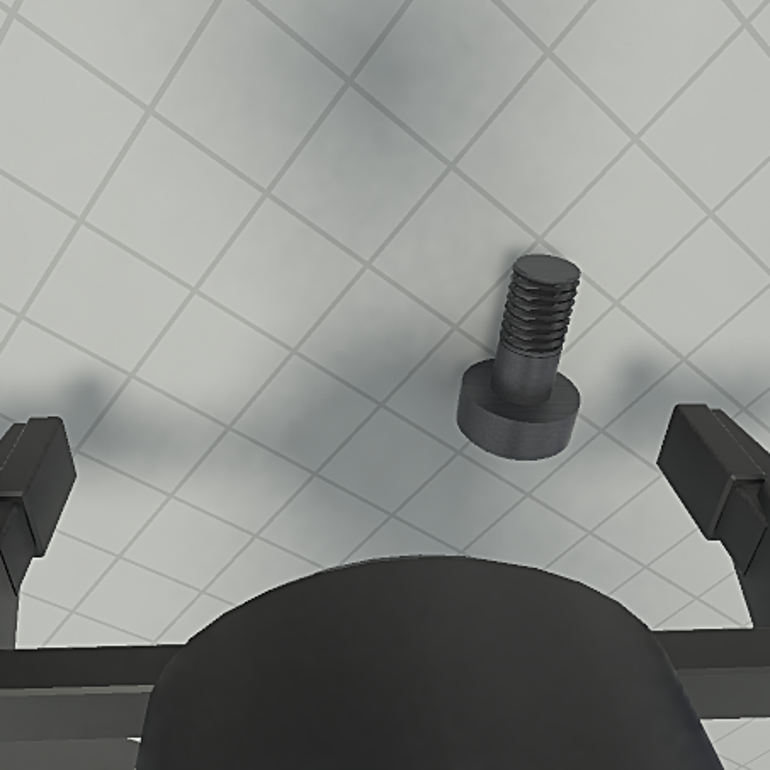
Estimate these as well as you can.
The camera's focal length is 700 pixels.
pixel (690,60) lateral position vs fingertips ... right 0.055m
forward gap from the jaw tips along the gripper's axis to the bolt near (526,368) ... 0.011m
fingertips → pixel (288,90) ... 0.060m
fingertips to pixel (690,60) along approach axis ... 0.029m
